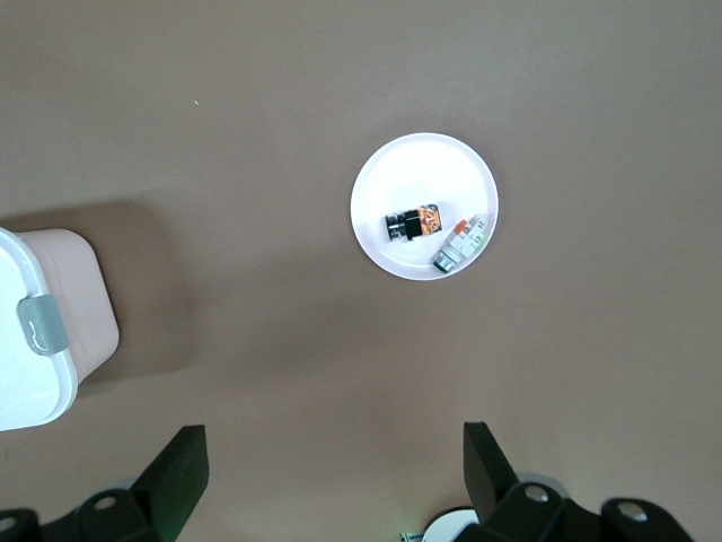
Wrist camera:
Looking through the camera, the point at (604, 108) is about 53cm away.
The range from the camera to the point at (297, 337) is 62cm.
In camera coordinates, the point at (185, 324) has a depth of 63cm.
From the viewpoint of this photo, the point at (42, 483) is 71cm away.
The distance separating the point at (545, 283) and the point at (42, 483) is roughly 85cm.
